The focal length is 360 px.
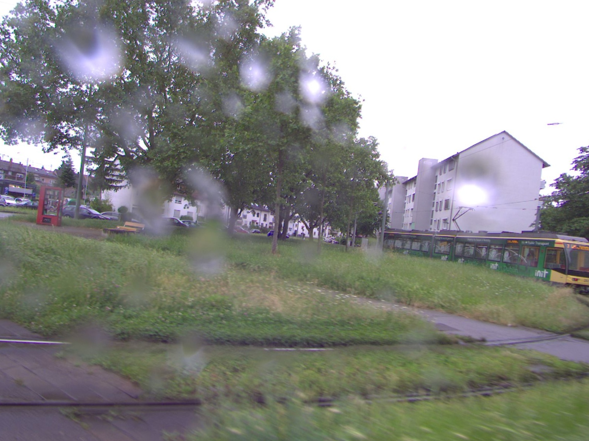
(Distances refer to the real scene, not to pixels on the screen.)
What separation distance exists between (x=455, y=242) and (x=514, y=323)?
26.2 m

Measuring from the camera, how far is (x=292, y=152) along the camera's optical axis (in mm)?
15209

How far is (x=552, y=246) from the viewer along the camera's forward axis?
21.7 m

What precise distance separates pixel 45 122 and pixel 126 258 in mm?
20665

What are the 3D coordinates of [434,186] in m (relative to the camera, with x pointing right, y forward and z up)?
(21.86, 57.38, 5.14)

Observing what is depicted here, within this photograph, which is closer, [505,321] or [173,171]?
[505,321]

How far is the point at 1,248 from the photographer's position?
20.4 feet

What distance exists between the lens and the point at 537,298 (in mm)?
10676

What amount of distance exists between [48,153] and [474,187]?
47178 mm

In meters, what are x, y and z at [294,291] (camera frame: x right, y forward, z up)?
(0.00, 6.85, -1.30)

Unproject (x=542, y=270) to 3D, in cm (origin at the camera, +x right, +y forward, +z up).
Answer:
(1483, 2204, -292)

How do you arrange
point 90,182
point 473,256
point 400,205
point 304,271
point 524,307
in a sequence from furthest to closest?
point 400,205 > point 90,182 > point 473,256 > point 304,271 > point 524,307

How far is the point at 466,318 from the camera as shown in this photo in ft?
28.5

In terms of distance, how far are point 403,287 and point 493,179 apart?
45.3m

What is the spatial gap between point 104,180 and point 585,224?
64.7 metres

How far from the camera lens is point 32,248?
265 inches

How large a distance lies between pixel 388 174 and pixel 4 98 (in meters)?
34.7

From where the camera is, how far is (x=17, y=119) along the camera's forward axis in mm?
20367

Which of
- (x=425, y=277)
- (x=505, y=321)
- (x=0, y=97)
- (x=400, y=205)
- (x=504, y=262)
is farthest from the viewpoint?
(x=400, y=205)

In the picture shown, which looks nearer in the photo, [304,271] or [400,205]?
[304,271]

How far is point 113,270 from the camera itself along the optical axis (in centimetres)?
570

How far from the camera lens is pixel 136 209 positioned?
227 ft

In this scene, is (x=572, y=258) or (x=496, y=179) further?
(x=496, y=179)
